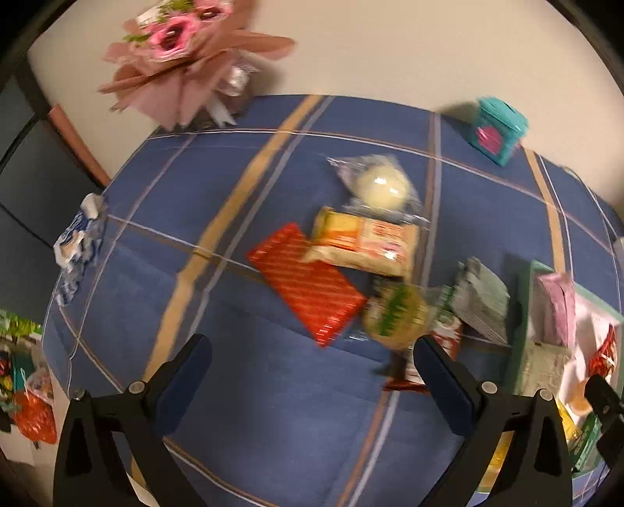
> Am I right that the red striped foil snack packet at <308, 283> is wider than 0.024 m?
yes
> Compare the depth of the pale round bun at <380, 185> and the matt blue plaid cloth at <273, 410>; which is closer to the camera?
the matt blue plaid cloth
> Between the red striped foil snack packet at <308, 283> and the matt blue plaid cloth at <273, 410>, how far is it?
0.117 m
> Give the depth of the red striped foil snack packet at <308, 283> relative to the camera.
0.214 m
